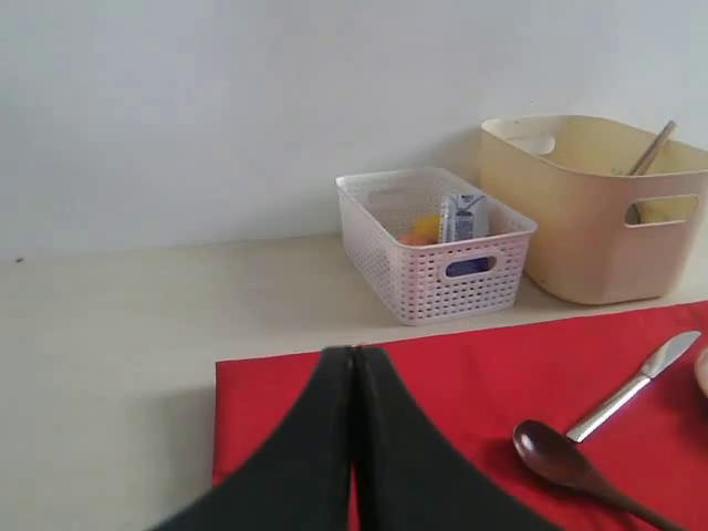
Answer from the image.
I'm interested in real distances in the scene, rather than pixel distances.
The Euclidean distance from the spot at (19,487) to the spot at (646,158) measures 0.641 m.
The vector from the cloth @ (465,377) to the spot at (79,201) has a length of 0.477 m.
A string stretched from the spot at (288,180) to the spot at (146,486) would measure 0.398 m.
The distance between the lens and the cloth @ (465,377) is 0.434 m.
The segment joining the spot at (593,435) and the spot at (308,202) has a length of 0.421 m.
